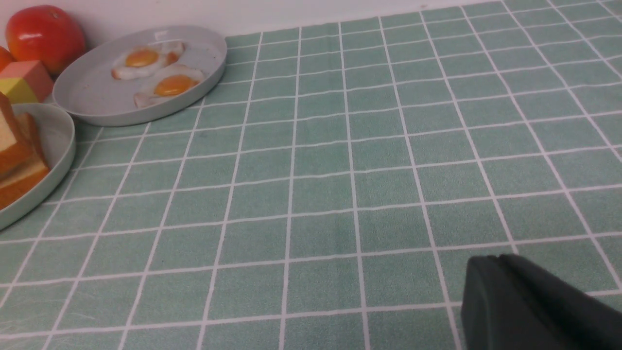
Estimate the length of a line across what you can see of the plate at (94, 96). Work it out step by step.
True size: about 18.5 cm
Edge pixels: (59, 106), (226, 47)
Size in the image = sqrt((226 - 59)^2 + (106 - 47)^2) = 177 px
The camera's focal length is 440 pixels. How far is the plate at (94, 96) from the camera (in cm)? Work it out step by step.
Depth = focal length * true size / size in the image = 440 * 18.5 / 177 = 46.0 cm
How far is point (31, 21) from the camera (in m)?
0.477
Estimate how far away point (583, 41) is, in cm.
44.2
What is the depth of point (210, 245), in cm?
31.3
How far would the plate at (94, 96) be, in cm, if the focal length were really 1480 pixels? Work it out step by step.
Depth = focal length * true size / size in the image = 1480 * 18.5 / 177 = 154.7 cm
